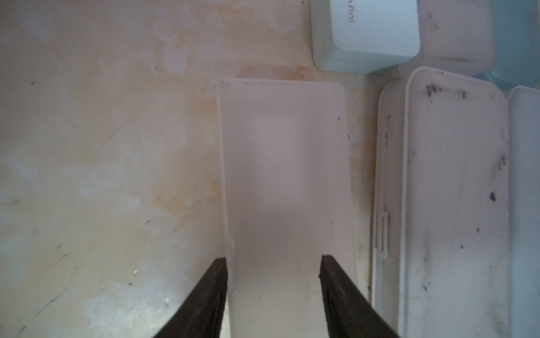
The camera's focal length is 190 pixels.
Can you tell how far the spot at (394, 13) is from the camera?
0.116 metres
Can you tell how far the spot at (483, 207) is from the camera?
0.121 metres
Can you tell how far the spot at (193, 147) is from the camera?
0.108 metres
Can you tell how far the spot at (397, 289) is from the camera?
0.110 metres
